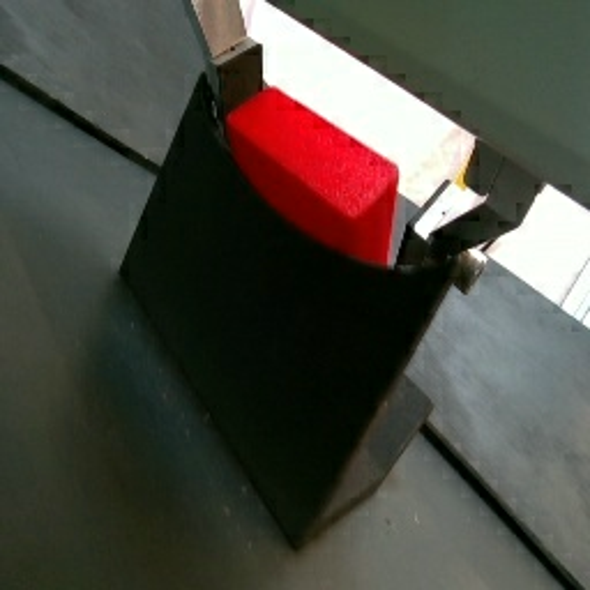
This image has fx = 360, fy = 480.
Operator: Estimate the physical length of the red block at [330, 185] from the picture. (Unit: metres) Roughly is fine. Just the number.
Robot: 0.07
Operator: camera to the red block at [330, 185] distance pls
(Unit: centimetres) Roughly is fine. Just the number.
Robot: 11
